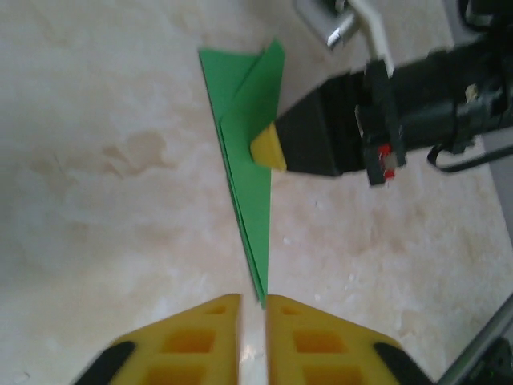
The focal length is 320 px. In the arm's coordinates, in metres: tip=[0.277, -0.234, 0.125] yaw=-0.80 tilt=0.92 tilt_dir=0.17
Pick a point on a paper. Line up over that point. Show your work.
Paper: at (243, 82)
Where the gripper would land: (137, 293)
Error right in the picture ≈ 0.067 m
Error up in the picture ≈ 0.162 m
Picture right, in the arm's axes = (cos(yaw), sin(yaw)) = (cos(-0.80), sin(-0.80)) = (0.697, -0.717)
Picture up, in the arm's axes = (-sin(yaw), cos(yaw)) = (0.717, 0.697)
Move = error right × picture right + error up × picture up = 0.067 × (0.697, -0.717) + 0.162 × (0.717, 0.697) = (0.163, 0.065) m
New position = tip + move = (0.277, -0.234) + (0.163, 0.065) = (0.440, -0.169) m
Distance to move = √(0.163² + 0.065²) = 0.175 m
Lined up before the move (within 0.02 m)? 0.175 ≥ 0.02, so no
